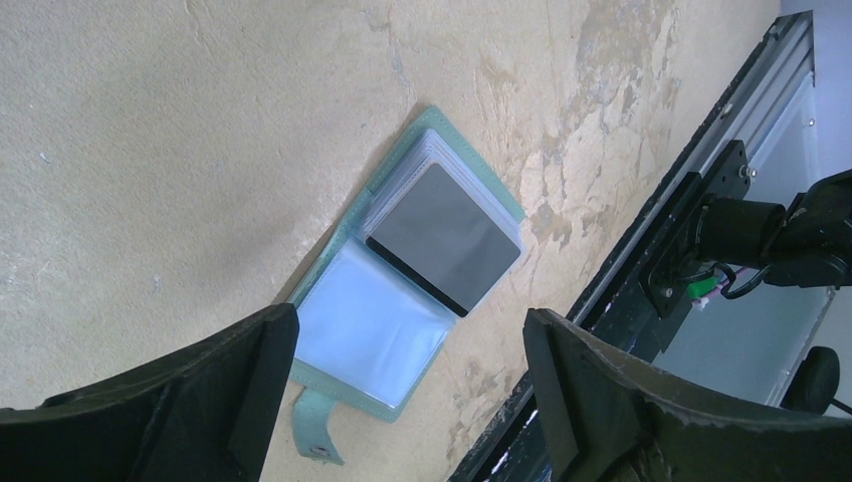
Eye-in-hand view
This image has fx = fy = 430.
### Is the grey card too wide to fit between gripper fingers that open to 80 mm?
No

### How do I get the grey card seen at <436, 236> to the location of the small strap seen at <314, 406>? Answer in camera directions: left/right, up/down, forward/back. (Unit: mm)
left: 65 / down: 91 / forward: 2

